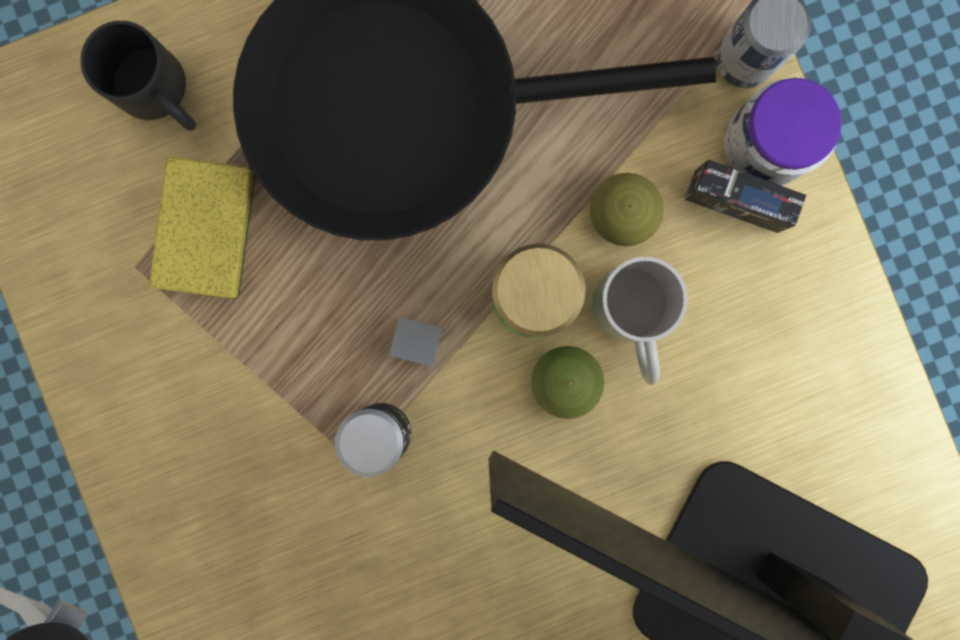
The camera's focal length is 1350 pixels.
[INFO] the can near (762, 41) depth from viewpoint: 1.053 m
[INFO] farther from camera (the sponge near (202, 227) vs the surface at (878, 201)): the surface at (878, 201)
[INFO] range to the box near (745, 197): 1.116 m
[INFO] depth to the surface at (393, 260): 1.184 m
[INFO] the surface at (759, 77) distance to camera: 1.137 m
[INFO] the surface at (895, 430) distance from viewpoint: 1.182 m
